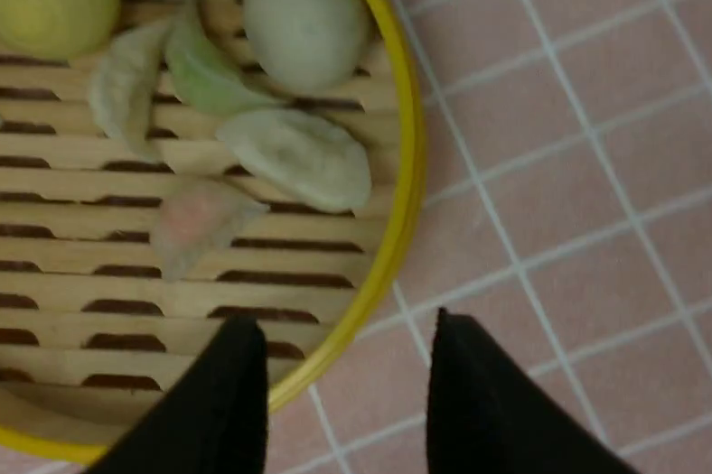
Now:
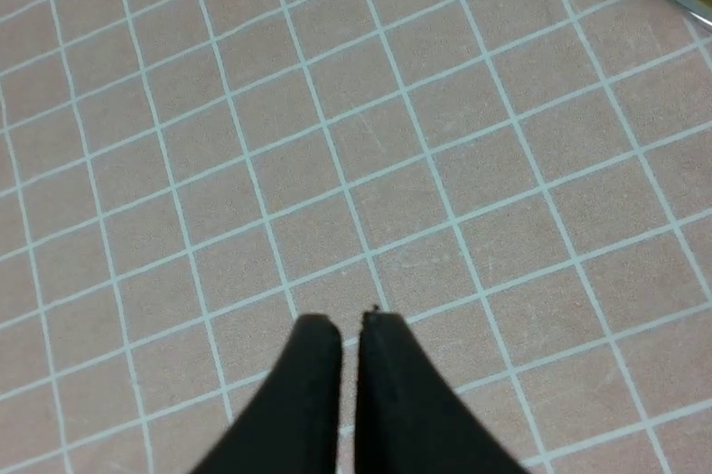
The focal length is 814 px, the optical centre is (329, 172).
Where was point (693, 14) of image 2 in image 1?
out of view
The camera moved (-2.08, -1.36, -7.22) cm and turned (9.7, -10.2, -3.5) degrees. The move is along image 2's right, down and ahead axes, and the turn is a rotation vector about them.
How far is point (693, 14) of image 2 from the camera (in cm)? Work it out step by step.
Same point in image 1: out of view, so can't triangulate
Estimated depth ≈ 32.2 cm
